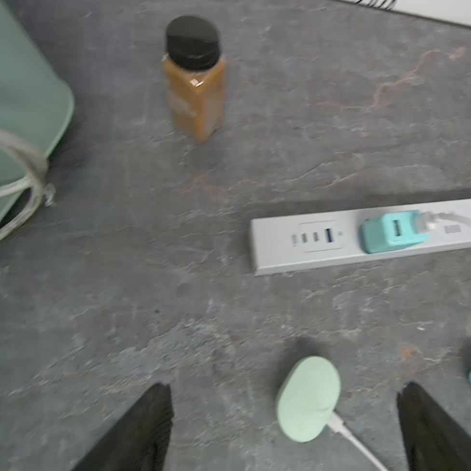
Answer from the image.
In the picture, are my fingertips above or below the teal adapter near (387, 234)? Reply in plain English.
The fingertips appear below the teal adapter near (387, 234) in the picture.

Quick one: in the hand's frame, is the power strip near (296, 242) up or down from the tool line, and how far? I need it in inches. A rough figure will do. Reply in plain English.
The TCP, moving up or down in the gripper frame to center on the power strip near (296, 242), needs to go 3 in down.

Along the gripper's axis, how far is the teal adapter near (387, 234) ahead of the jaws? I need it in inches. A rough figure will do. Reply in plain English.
Along where the gripper points, the separation between its tips and the teal adapter near (387, 234) is 6 in.

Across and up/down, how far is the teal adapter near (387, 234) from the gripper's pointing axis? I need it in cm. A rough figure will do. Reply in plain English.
In the gripper's frame, pointing the fingers straight at the teal adapter near (387, 234) calls for a shift of 8 cm to the right and 5 cm down.

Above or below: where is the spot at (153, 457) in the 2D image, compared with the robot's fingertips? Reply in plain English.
In the 2D image, the spot at (153, 457) is below the robot's fingertips.

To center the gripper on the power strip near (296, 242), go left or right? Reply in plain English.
To center on the power strip near (296, 242), the arm must translate right.

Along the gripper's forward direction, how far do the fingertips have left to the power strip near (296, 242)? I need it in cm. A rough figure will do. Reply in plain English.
Along the tool axis, the power strip near (296, 242) sits beyond the tool tip by 18 cm.

